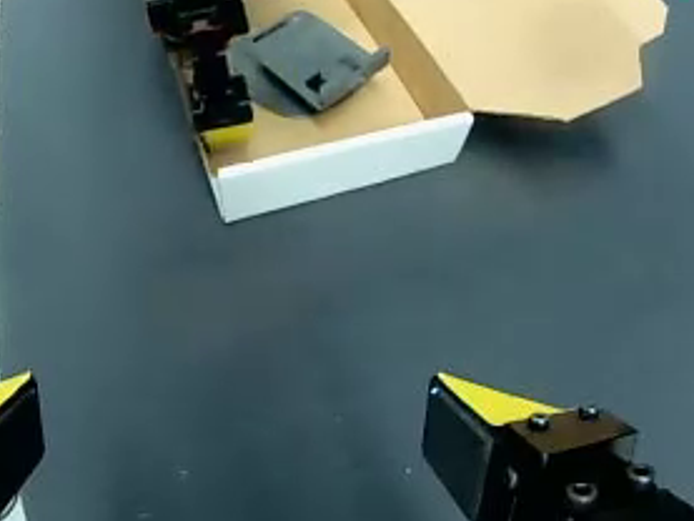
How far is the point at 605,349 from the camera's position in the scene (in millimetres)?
257

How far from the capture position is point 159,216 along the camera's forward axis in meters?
0.264

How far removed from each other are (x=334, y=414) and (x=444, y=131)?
0.152 meters

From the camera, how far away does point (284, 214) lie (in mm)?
273

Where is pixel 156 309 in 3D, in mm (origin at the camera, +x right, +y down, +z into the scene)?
(-91, 25, 242)

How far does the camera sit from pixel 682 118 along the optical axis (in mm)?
347

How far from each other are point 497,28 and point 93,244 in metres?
0.261

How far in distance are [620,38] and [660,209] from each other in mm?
110

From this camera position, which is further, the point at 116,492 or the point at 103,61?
the point at 103,61

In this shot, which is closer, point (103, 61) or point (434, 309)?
point (434, 309)

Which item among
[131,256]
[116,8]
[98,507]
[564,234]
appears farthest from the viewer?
[116,8]

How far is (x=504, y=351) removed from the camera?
0.827 feet

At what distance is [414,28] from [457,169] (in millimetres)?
86

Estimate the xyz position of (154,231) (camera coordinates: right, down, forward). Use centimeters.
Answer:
(-9.9, -1.4, 25.9)

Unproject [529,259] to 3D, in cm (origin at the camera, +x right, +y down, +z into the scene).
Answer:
(10.0, 0.1, 27.7)

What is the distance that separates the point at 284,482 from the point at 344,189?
0.497 feet

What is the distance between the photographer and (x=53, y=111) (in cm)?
28.8

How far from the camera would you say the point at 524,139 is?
0.315m

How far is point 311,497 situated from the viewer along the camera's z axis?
0.698 ft

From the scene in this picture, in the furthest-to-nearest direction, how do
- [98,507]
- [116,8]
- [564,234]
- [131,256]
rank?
[116,8], [564,234], [131,256], [98,507]

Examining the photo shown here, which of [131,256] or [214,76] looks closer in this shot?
[214,76]

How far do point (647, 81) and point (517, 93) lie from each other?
0.615ft

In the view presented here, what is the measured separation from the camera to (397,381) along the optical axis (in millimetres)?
240
